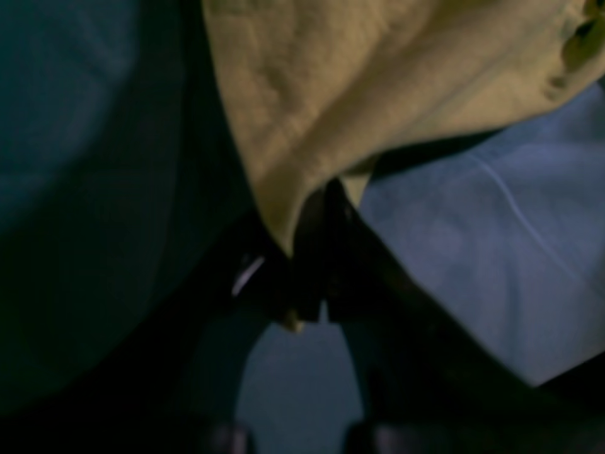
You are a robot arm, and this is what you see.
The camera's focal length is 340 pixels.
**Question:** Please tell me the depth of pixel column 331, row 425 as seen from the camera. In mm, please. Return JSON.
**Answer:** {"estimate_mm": 178}

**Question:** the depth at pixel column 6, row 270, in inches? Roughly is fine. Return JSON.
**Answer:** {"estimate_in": 5}

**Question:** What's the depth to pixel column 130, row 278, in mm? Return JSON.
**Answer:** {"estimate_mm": 149}

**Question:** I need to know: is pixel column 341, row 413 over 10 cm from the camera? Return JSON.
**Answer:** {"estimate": true}

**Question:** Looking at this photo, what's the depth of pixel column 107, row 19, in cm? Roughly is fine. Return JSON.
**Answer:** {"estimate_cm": 15}

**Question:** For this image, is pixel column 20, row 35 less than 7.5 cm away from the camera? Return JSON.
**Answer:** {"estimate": false}

